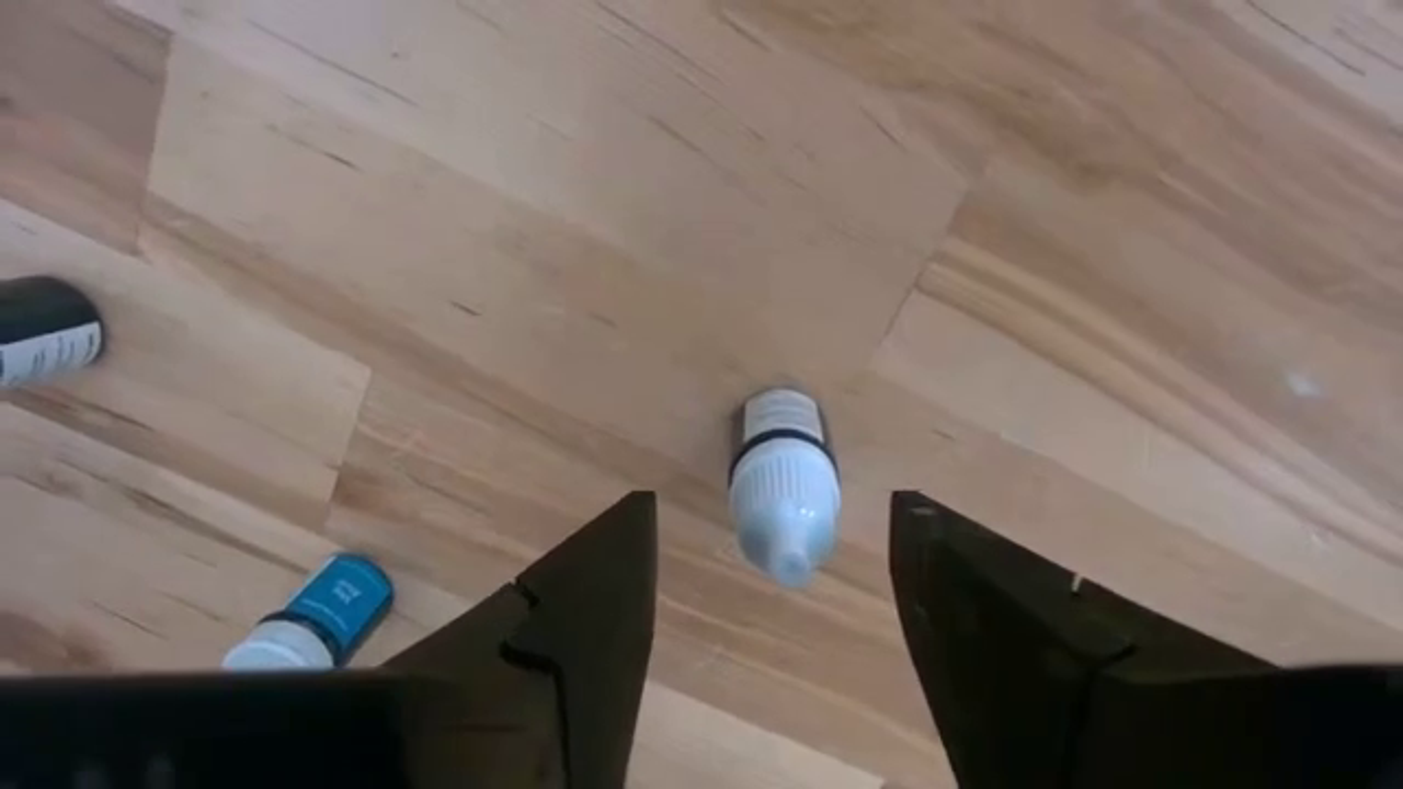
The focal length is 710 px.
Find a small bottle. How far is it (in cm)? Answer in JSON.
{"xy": [785, 496], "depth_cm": 10.3}
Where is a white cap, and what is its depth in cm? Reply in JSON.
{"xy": [279, 647], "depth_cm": 13.1}
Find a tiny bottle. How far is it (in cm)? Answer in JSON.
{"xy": [51, 325], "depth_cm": 13.1}
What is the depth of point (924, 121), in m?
0.115
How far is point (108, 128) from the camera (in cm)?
12.8
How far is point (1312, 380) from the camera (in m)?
0.127
